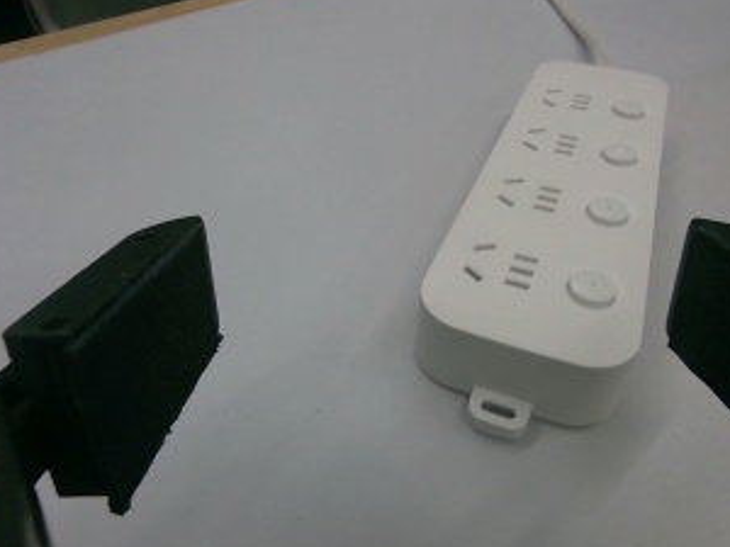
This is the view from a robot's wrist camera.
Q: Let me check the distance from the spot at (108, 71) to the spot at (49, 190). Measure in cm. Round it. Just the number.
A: 14
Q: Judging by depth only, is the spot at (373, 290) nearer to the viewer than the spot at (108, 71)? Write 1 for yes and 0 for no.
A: 1
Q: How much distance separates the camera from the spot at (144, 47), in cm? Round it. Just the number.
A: 41
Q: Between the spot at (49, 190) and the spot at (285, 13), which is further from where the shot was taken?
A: spot at (285, 13)
